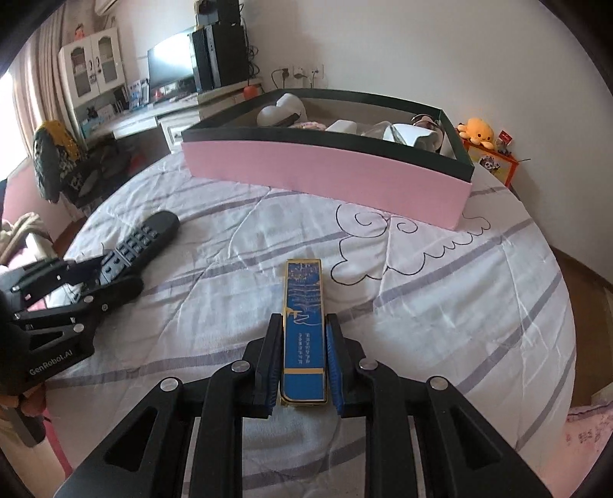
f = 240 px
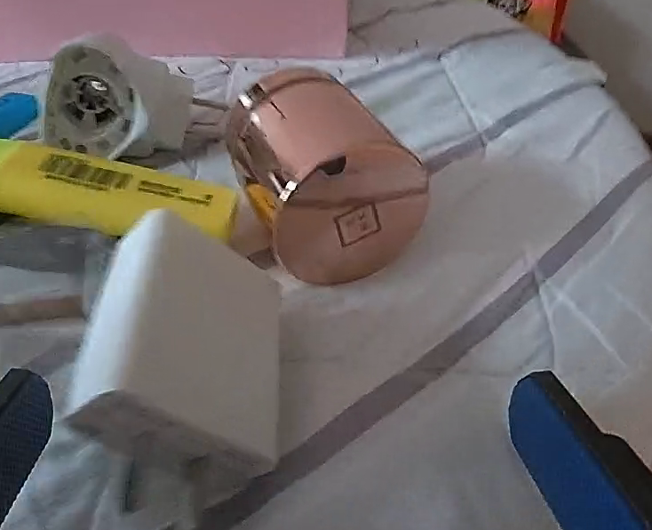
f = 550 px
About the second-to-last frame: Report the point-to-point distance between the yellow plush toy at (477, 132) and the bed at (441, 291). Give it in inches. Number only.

42.4

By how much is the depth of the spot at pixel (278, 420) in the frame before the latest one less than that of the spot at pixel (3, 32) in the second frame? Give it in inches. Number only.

6.7

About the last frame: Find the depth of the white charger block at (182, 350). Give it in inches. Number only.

3.8

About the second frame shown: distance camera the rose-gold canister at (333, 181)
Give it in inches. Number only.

5.4

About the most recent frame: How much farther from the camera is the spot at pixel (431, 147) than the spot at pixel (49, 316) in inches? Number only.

3.2

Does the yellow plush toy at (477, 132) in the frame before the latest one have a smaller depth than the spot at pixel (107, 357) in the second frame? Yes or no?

No

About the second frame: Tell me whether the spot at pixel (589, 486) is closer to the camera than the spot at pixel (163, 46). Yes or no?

Yes

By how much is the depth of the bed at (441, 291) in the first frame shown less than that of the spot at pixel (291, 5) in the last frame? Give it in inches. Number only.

5.0

